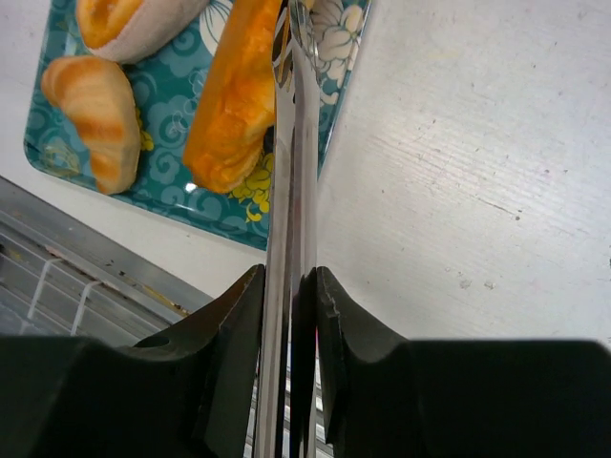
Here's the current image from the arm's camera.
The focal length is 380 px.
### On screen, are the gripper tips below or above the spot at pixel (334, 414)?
above

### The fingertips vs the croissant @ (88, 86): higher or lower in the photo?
lower

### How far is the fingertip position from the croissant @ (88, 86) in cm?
22.0 cm

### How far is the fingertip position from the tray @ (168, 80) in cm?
23.3 cm

